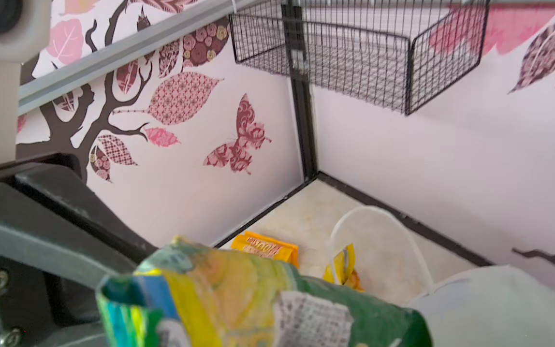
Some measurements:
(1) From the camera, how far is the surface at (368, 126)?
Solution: Roughly 29.1 inches.
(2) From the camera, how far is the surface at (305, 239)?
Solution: Roughly 28.7 inches.
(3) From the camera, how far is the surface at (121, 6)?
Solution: Roughly 20.4 inches.
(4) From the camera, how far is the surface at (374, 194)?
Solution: Roughly 32.1 inches.
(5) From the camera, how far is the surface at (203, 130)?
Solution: Roughly 27.4 inches.
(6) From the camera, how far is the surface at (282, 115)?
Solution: Roughly 32.5 inches.
